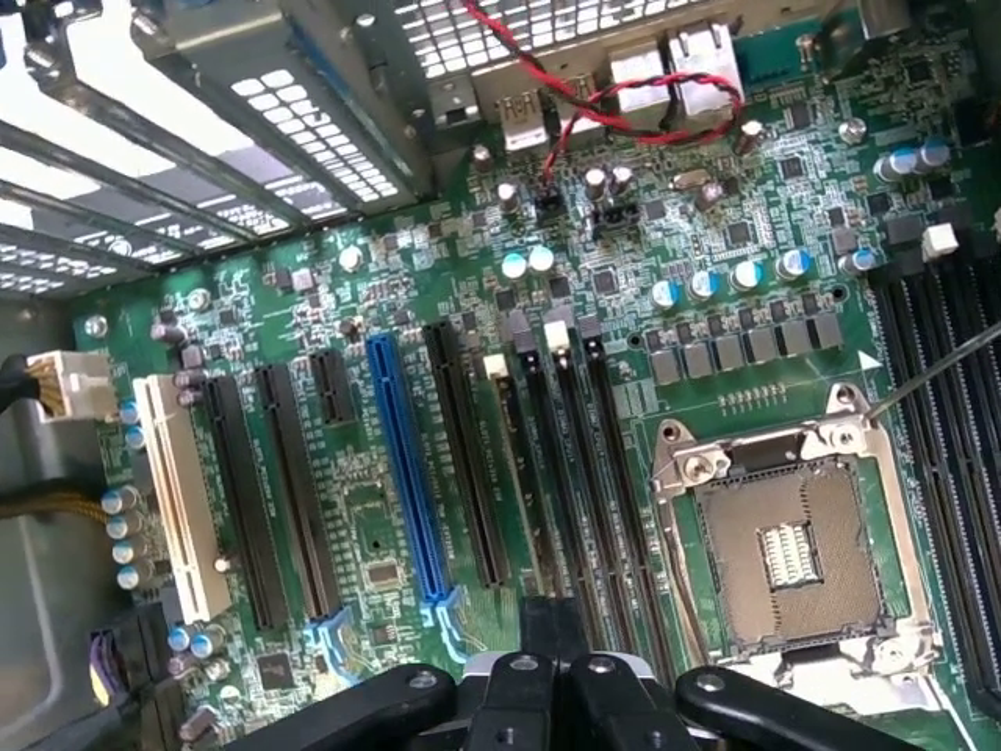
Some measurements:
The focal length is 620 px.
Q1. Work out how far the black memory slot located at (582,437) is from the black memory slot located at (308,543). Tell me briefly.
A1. Just about 0.099 m.

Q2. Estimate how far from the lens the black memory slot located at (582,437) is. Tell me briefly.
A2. 0.204 m or so.

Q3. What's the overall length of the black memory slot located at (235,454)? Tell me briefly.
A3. close to 0.089 m

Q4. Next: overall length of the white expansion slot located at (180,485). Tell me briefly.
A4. close to 0.085 m

